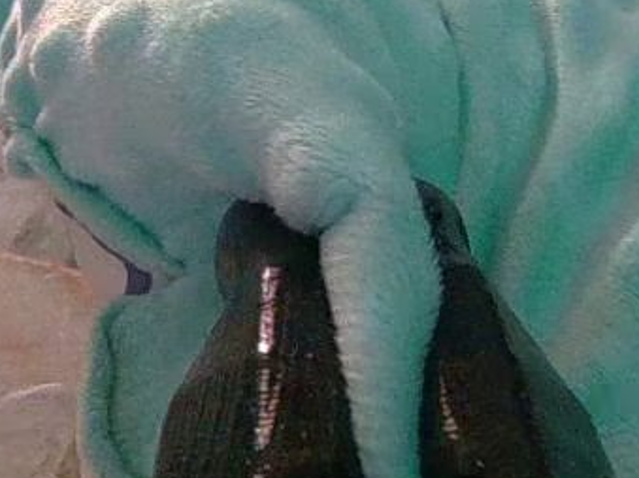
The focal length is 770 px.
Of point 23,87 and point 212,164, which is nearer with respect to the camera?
point 212,164

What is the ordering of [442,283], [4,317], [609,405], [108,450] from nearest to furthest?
[442,283] → [609,405] → [108,450] → [4,317]

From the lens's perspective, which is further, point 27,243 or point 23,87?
point 27,243

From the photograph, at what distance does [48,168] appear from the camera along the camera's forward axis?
122 mm

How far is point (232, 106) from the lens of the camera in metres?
0.08

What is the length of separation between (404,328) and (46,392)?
0.53m

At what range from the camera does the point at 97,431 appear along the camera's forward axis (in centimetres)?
12.1

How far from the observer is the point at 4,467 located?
50.4cm

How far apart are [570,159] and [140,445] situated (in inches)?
3.16

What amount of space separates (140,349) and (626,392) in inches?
2.87

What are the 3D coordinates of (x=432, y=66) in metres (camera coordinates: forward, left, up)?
(0.120, -0.018, 0.027)

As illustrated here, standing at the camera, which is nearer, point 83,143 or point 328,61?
point 328,61

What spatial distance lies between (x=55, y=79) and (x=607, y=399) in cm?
8.8

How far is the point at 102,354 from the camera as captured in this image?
0.413 ft

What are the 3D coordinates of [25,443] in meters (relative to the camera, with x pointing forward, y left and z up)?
(0.517, 0.199, -0.137)

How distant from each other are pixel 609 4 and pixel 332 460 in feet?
0.38

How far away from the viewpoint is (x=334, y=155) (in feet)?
0.24

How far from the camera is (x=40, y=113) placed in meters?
0.12

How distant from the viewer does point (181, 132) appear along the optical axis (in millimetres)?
91

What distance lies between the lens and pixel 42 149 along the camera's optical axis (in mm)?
123

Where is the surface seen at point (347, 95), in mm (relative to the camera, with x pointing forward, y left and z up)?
(80, -3, 15)

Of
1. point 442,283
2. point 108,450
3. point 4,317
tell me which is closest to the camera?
point 442,283
